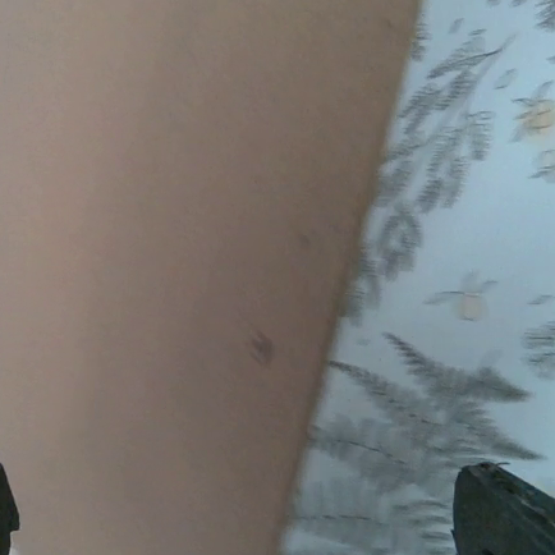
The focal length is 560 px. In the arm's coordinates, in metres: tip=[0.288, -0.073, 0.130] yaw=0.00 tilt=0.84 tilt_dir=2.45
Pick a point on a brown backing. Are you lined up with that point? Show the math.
Brown backing: at (166, 117)
Spot straight below the gripper: (467, 411)
Gap right in the picture ≈ -0.137 m
Gap up in the picture ≈ 0.136 m
Picture right, in the arm's axes = (cos(yaw), sin(yaw)) = (cos(0.00), sin(0.00)) = (1.000, 0.000)
Picture up, in the arm's axes = (-sin(yaw), cos(yaw)) = (0.000, 1.000)
Move = gap right × picture right + gap up × picture up = -0.137 × (1.000, 0.000) + 0.136 × (0.000, 1.000) = (-0.137, 0.136) m
Goal = tip + move = (0.288, -0.073) + (-0.137, 0.136) = (0.151, 0.063) m
Distance to move = √((-0.137)² + 0.136²) = 0.193 m
Lined up (within 0.02 m)? 0.193 ≥ 0.02, so no
